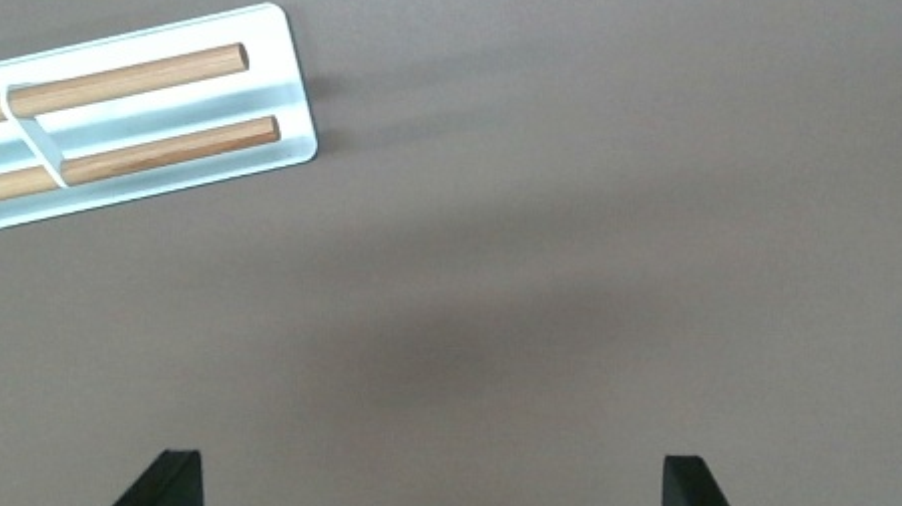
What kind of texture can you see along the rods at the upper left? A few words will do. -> Fine lengthwise wood grain
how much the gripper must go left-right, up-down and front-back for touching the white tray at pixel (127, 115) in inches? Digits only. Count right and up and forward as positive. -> -8.9, +2.8, +13.9
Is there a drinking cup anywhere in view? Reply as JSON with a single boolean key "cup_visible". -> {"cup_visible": false}
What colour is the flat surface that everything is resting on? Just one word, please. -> Grey
